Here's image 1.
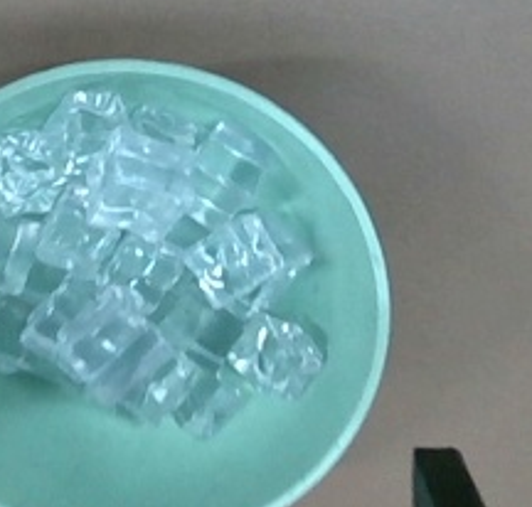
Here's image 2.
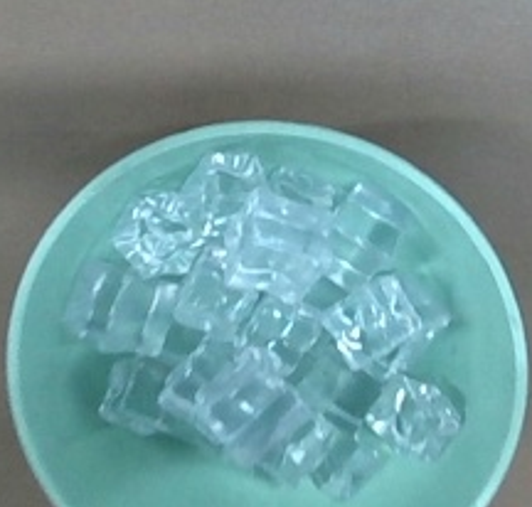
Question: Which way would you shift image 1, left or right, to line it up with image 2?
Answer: right

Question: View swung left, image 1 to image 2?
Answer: yes

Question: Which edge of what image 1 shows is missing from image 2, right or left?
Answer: right

